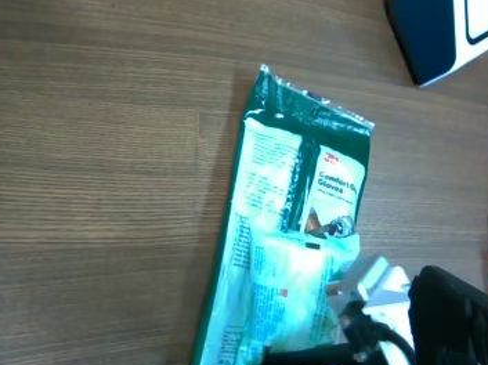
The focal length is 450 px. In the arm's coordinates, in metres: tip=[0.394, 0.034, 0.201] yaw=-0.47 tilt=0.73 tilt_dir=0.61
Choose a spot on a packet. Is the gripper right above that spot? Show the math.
Packet: at (289, 238)
Where the gripper would land: (48, 241)
Offset right in the image ≈ 0.172 m
Offset up in the image ≈ 0.001 m
Image right, in the arm's axes = (cos(yaw), sin(yaw)) = (cos(-0.47), sin(-0.47)) = (0.892, -0.453)
Image up, in the arm's axes = (-sin(yaw), cos(yaw)) = (0.453, 0.892)
Move = offset right · image right + offset up · image up = 0.172 · (0.892, -0.453) + 0.001 · (0.453, 0.892) = (0.154, -0.077) m
Goal = tip + move = (0.394, 0.034) + (0.154, -0.077) = (0.548, -0.043) m
Length of the move = √(0.154² + (-0.077)²) = 0.172 m
Lined up (within 0.02 m)? 0.172 ≥ 0.02, so no
